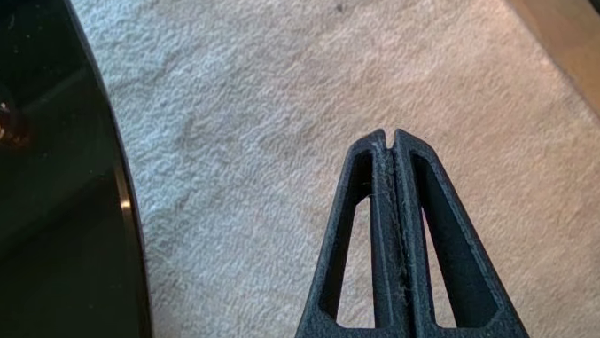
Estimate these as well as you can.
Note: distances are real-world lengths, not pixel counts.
1. Please estimate how far the spot at (392, 122) lies from the spot at (467, 86).
roughly 11.0 centimetres
2. Please estimate how far the spot at (210, 7) lies from the spot at (103, 13).
roughly 13.9 centimetres
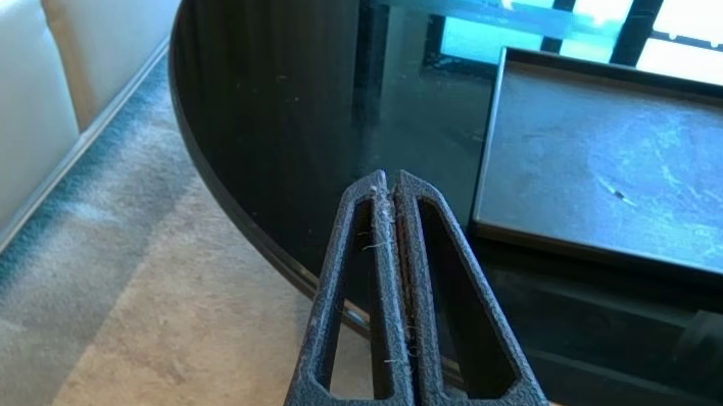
3. Please estimate how far the spot at (568, 145) lies from the spot at (143, 395).
roughly 63.1 centimetres
4. Please estimate how far the spot at (619, 234) lies from the spot at (7, 203).
roughly 75.4 centimetres
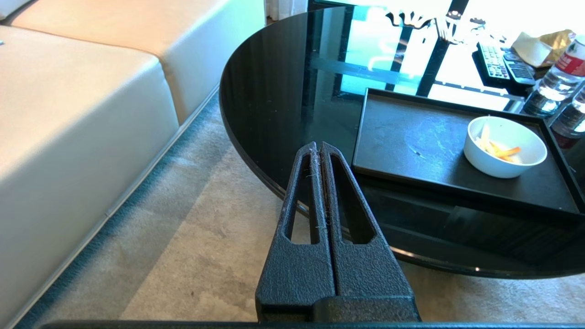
5. Please estimate how far the spot at (241, 184) lies from the spot at (522, 104).
roughly 81.8 centimetres
6. Please estimate how far the spot at (72, 307) lies from the spot at (440, 196).
roughly 91.0 centimetres
